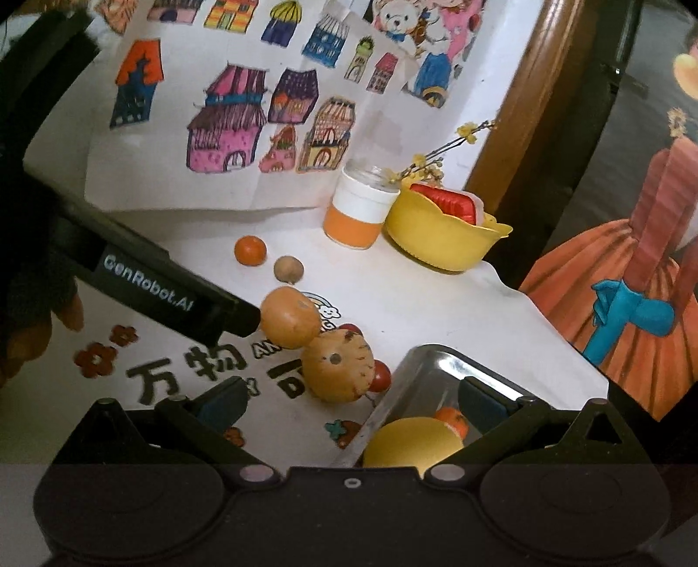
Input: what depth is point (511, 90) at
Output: 46.1 centimetres
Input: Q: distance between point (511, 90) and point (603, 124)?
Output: 29.2 centimetres
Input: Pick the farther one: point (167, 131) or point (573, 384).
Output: point (573, 384)
